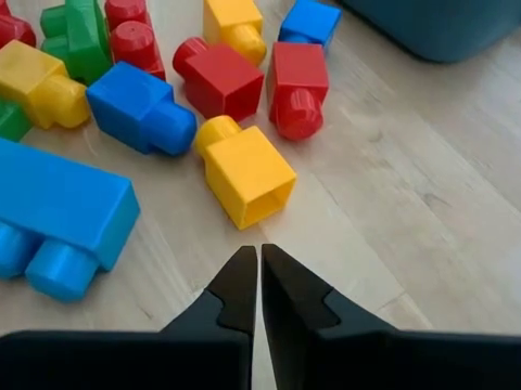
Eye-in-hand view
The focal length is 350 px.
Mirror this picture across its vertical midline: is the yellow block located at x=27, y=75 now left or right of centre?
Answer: Right
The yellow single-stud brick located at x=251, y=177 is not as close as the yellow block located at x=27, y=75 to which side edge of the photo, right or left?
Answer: Left
